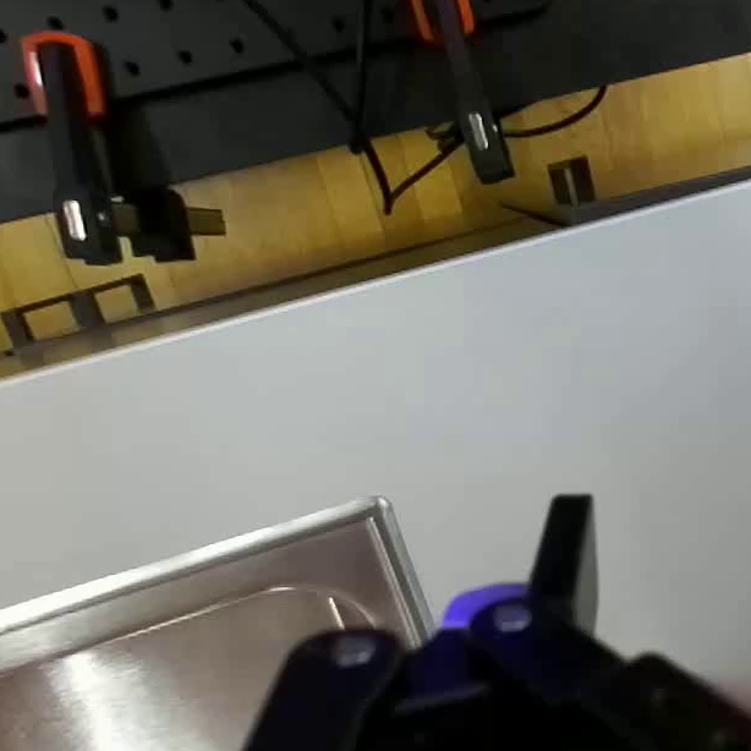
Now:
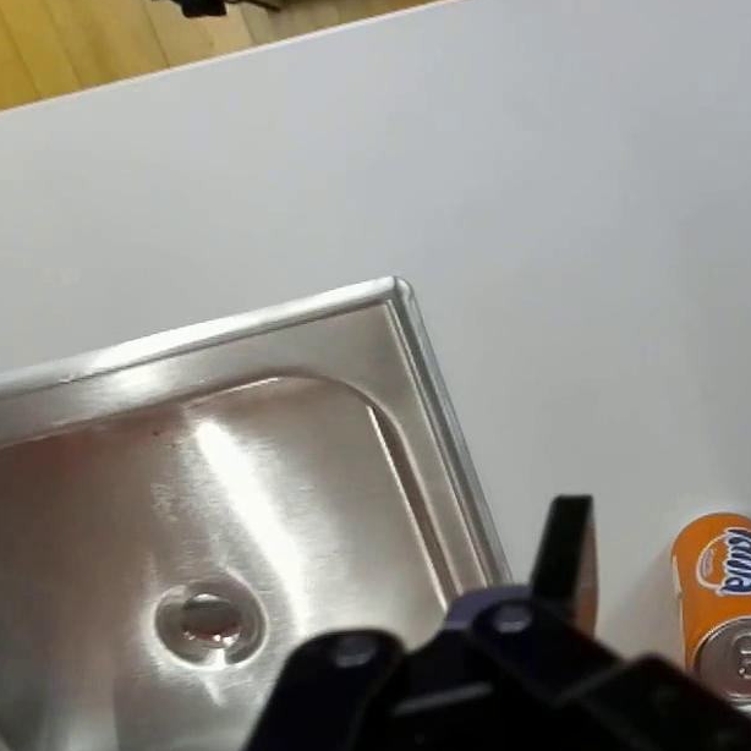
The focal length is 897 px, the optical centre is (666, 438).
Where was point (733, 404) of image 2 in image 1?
[666, 589]
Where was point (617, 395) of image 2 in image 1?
hidden
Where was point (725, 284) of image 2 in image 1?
[659, 491]
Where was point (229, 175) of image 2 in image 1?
[227, 418]
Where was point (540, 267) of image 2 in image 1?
[501, 483]
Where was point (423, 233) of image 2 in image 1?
[400, 459]
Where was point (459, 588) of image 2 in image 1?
out of view
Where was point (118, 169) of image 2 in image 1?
[123, 416]
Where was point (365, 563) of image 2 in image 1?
hidden
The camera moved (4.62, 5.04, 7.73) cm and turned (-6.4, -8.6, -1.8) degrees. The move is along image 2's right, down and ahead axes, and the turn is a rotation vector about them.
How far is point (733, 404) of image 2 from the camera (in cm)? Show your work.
Match in image 1: (666, 589)
Lens distortion: small
Without the rotation = (666, 589) rotated by (6.4, 8.6, 1.8) degrees = (798, 490)
Disparity in y = 490 - 404 = 86 px
Pixels from centre = 490 - 438 = 52 px
Depth = (focal length · move down - pixels from centre · move ahead) / disparity = (897 · 5.04 - 52 · 7.73) / 86 = (4520.88 - 401.96) / 86 = 4118.92 / 86 = 47.9 cm
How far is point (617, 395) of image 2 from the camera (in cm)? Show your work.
Match in image 1: hidden, so can't triangulate
Depth by eye ≈ 46.8 cm
